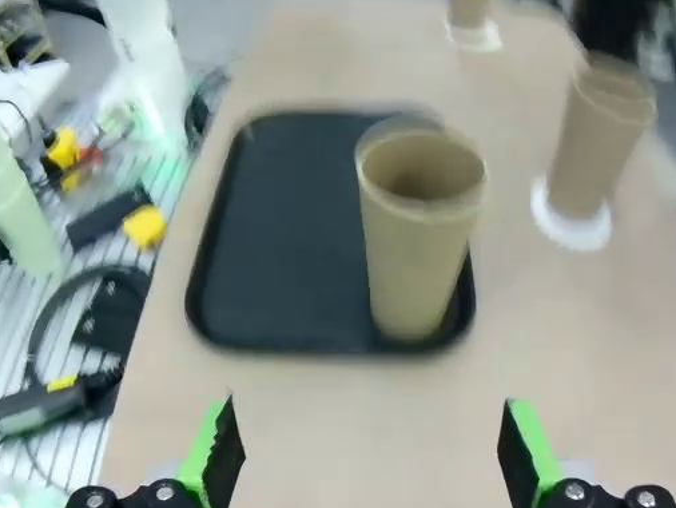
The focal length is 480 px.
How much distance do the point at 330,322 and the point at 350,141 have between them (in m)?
0.252

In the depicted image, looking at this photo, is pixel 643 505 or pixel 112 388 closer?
pixel 643 505

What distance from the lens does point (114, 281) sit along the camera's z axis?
630 millimetres

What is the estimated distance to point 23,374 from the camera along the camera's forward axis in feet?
1.801

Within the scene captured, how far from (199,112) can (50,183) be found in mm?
300

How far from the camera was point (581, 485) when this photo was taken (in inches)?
3.37

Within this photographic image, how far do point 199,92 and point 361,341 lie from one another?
0.649 m

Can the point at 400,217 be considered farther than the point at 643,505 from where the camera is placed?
Yes

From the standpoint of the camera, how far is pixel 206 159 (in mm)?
572

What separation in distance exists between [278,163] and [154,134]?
1.241 ft

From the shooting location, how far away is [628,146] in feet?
1.240

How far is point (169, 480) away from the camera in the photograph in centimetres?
9.4

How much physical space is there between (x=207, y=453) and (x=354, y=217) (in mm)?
404

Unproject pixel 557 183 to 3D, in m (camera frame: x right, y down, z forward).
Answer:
(0.225, -0.074, 0.463)

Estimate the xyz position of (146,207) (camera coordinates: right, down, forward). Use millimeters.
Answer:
(-300, -74, 720)

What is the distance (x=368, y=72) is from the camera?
0.682 m

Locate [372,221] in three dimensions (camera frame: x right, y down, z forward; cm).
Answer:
(2.2, -2.1, 31.4)

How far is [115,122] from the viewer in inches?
31.04

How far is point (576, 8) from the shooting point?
239.4cm

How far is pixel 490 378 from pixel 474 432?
50 mm

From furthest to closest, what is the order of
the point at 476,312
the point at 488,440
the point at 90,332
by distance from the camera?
the point at 90,332
the point at 476,312
the point at 488,440

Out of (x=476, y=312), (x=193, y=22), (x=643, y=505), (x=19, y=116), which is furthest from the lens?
(x=193, y=22)

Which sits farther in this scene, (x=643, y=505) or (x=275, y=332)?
(x=275, y=332)
